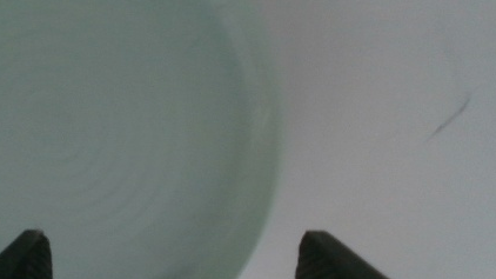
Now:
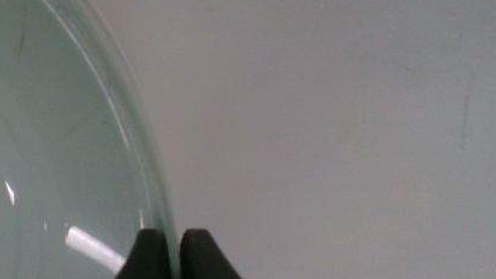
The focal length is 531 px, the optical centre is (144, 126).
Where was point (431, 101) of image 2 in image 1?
out of view
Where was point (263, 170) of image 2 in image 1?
out of view
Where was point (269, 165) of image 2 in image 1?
out of view
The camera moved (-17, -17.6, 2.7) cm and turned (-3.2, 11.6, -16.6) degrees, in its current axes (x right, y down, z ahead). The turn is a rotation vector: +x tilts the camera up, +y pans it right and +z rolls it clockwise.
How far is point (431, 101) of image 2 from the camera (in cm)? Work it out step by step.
In image 1: out of view, so can't triangulate
Depth ≈ 15.3 cm
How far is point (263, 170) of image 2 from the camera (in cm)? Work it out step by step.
In image 1: out of view, so can't triangulate
Depth ≈ 16.6 cm
